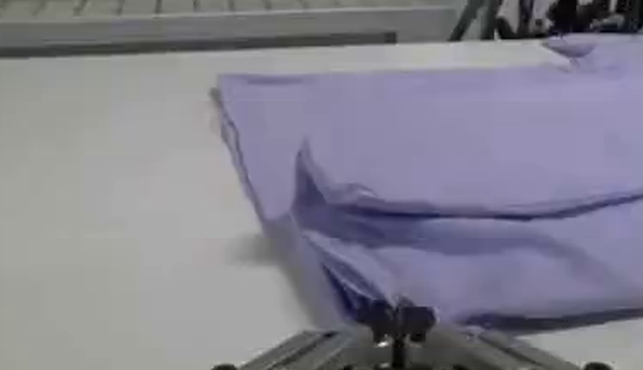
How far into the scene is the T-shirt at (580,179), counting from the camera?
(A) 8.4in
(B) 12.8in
(B) 12.8in
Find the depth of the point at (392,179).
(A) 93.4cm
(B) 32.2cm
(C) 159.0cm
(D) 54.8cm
(B) 32.2cm
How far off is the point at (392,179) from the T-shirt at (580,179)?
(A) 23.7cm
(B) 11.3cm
(B) 11.3cm
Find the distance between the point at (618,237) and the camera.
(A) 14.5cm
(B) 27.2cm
(B) 27.2cm
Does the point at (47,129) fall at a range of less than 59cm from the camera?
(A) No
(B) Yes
(B) Yes
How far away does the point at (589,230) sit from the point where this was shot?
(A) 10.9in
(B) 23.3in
(A) 10.9in
